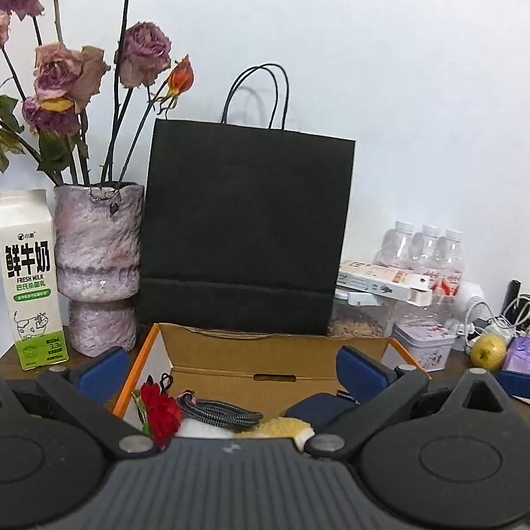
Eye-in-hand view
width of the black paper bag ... 24.8 cm.
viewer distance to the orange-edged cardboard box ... 42.3 cm.
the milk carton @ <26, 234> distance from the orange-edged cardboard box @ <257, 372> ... 34.3 cm.
